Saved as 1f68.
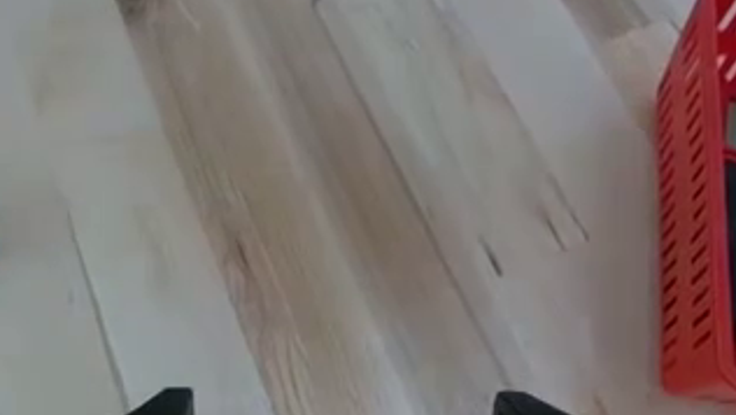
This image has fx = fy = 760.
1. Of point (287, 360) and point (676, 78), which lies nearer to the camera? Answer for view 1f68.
point (287, 360)
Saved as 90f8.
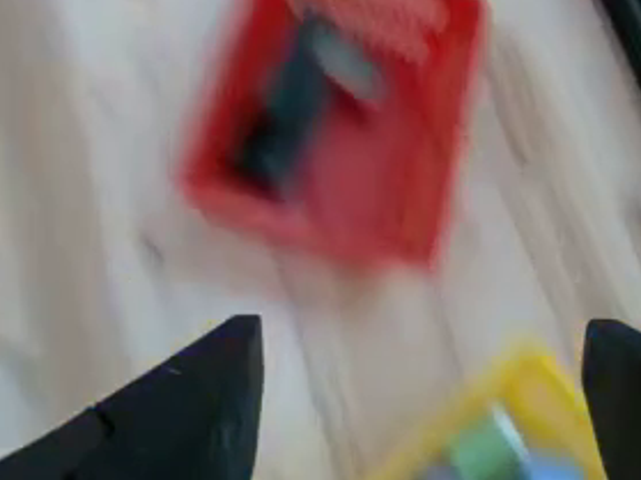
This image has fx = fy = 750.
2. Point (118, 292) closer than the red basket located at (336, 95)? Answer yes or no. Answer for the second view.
Yes
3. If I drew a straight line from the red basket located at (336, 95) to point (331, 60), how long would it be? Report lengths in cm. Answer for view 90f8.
1.8
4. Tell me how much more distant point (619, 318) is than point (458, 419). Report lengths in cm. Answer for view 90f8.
8.2
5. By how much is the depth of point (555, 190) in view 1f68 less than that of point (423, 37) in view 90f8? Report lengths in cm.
8.6
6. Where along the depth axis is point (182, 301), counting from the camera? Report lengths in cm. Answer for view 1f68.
25.6
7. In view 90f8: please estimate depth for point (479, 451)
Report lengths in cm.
29.5
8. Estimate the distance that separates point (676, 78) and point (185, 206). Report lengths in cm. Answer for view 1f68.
18.6
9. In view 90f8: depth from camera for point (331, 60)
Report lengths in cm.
37.5
